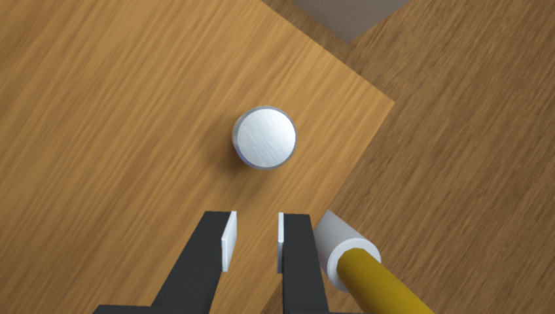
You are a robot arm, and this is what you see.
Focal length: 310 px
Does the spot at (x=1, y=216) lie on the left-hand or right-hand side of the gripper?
Left.

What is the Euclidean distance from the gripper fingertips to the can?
20.2 cm.

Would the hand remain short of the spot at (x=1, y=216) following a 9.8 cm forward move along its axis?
Yep.

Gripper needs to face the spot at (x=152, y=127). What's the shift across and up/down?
16.9 cm left, 0.5 cm up.

